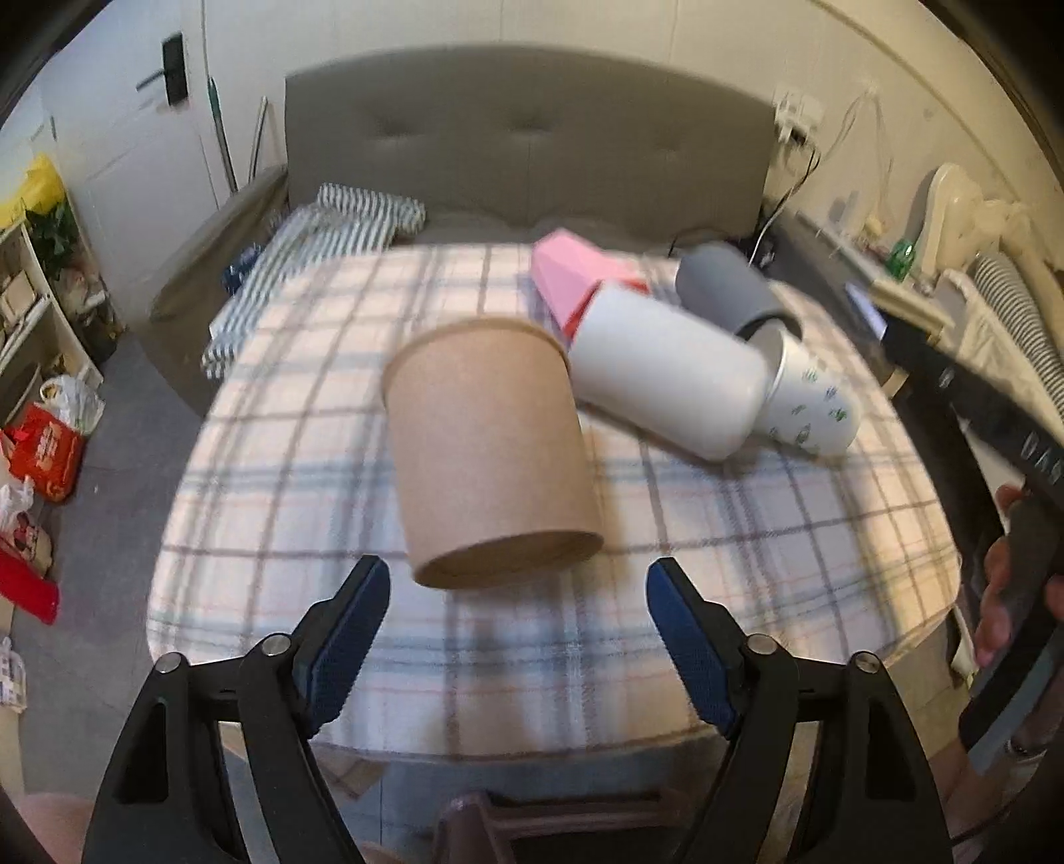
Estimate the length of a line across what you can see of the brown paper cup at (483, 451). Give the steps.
True size ≈ 7.0 cm
Opposite edges: (394, 468), (581, 433)
Size in pixels = sqrt((581 - 394)^2 + (468 - 433)^2) = 190 px
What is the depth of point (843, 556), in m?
0.19
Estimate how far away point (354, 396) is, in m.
0.24
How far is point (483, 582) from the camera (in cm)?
15.9
